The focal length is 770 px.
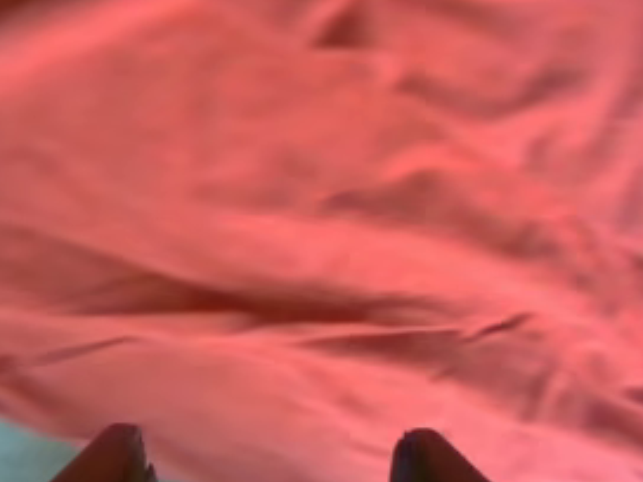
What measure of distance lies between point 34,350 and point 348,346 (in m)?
0.120

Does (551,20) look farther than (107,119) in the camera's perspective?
No

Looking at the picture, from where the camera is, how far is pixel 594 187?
242 millimetres

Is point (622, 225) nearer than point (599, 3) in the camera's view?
No

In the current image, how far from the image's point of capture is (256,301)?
271 millimetres

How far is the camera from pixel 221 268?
0.867 feet

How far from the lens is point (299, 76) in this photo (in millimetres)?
227

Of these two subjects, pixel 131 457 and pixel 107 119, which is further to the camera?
pixel 107 119

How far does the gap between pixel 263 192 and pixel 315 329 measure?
2.20 inches

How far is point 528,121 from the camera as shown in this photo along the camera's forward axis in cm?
23.1

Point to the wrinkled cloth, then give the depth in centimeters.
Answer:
(346, 116), 23.3 centimeters

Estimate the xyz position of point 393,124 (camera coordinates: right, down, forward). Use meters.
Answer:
(0.021, -0.036, 0.233)

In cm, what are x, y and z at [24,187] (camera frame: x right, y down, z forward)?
(-10.1, -1.8, 25.3)

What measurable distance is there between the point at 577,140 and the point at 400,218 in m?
0.059

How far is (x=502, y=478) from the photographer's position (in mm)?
309

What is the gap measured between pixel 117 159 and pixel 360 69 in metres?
0.085

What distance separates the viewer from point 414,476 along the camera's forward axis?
0.086 m

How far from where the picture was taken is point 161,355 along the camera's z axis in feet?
0.943
